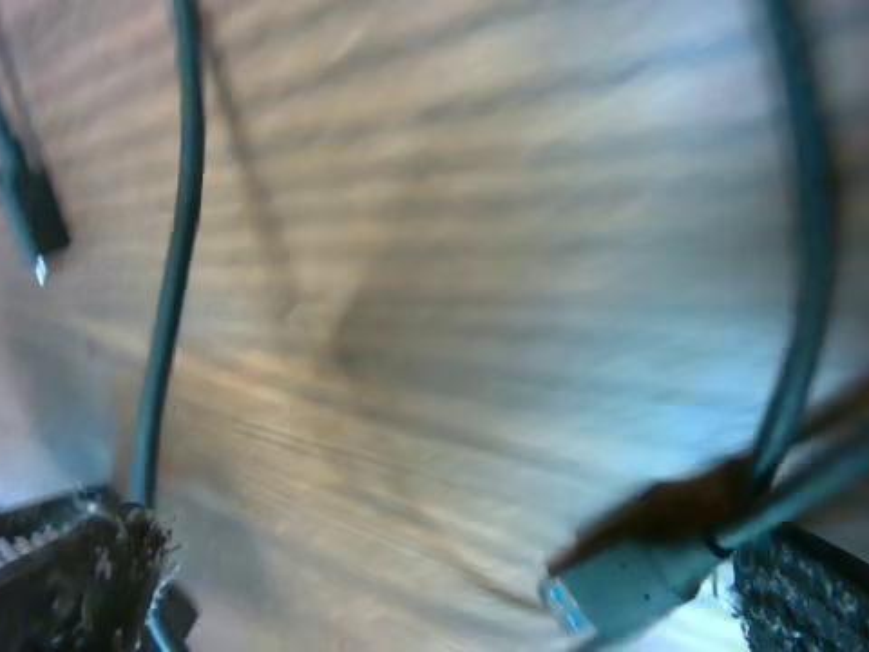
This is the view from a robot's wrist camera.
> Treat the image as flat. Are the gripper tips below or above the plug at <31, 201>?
below
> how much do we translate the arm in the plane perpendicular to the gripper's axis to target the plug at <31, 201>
left by 11.1 cm; up by 3.7 cm
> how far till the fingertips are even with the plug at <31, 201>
approximately 7.8 cm
